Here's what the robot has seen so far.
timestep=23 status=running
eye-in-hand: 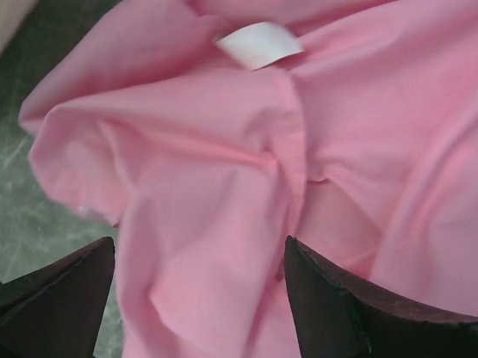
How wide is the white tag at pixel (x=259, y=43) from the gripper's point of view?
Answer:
29 mm
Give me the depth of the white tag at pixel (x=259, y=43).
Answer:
222 mm
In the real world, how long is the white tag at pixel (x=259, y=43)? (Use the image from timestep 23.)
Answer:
43 mm
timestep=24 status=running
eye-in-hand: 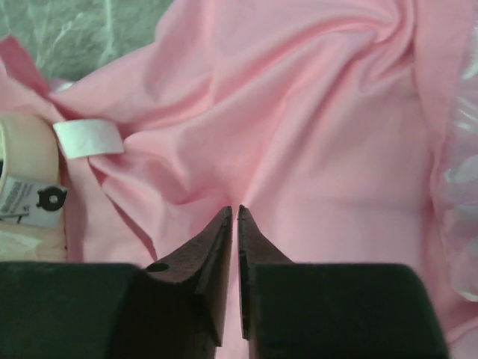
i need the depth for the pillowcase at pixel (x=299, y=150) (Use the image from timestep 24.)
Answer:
211 mm
